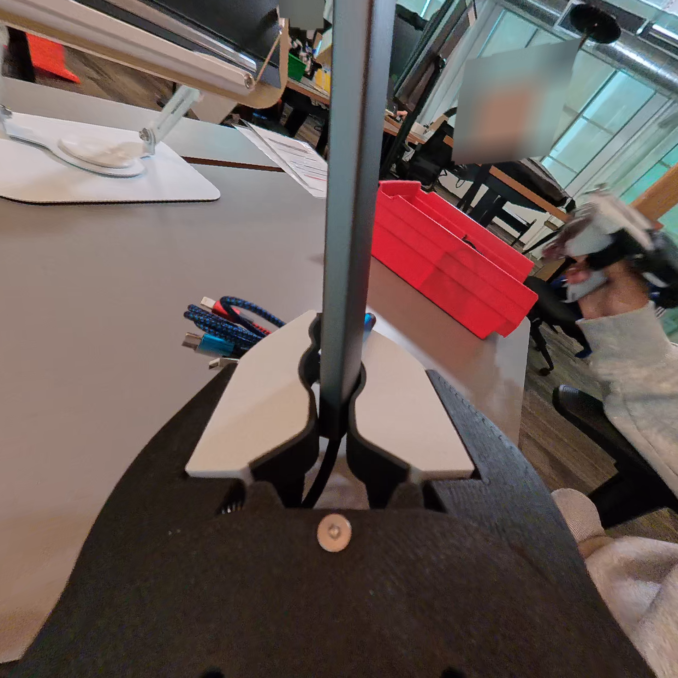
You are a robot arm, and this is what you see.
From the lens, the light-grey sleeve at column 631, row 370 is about 368 millimetres away.
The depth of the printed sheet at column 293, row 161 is 650 millimetres.
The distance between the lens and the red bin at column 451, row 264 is 425 millimetres.
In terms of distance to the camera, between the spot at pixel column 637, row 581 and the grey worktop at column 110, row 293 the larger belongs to the spot at pixel column 637, row 581.
